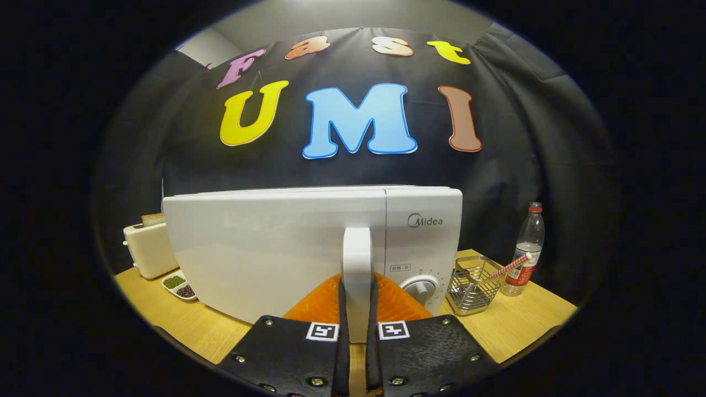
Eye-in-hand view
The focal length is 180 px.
The spot at pixel (294, 139) and the spot at pixel (454, 310): which of them is farther from the lens? Tell me briefly.
=> The farther one is the spot at pixel (294, 139).
Tell me the distance between the camera and the spot at pixel (256, 129). A rough figure will do. Tell me briefly.
=> Close to 491 millimeters.
The spot at pixel (337, 156) is how far from the camera? A rough figure will do. Tell me briefly.
=> That's 485 millimeters.
Compute the depth of the spot at pixel (450, 95) in camera coordinates. A rough figure will do. Tell me briefly.
=> Roughly 452 millimeters.
Please tell me the depth of the spot at pixel (418, 151) as seen from the camera. A rough figure will do. Tell me briefly.
=> Roughly 474 millimeters from the viewpoint.
Camera-to-spot at pixel (306, 166) range? A rough figure will do. Tell me briefly.
=> That's 494 millimeters.
